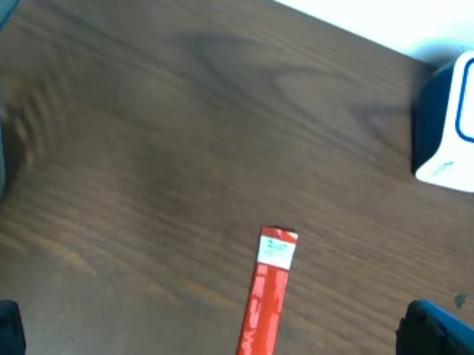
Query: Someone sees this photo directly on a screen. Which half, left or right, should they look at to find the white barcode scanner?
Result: Right
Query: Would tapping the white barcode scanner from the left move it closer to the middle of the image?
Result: No
